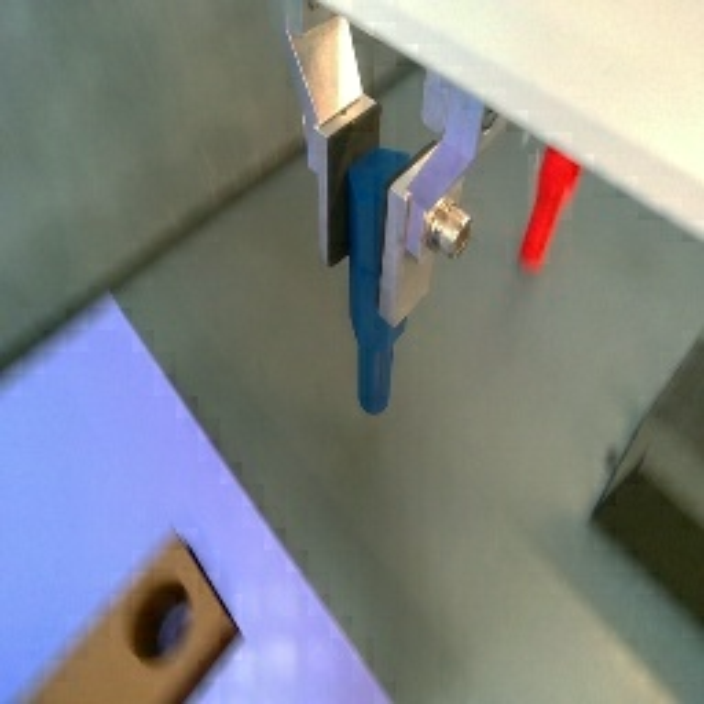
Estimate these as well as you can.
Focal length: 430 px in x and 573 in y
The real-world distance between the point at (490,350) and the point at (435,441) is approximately 5.9 centimetres.
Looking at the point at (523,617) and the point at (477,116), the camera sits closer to the point at (477,116).
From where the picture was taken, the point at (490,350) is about 25.4 centimetres away.
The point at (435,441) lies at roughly 22.9 centimetres from the camera.
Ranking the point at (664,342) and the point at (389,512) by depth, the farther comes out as the point at (664,342).
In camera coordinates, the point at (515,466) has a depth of 22.2 centimetres.
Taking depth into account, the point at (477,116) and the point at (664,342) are 22.7 centimetres apart.
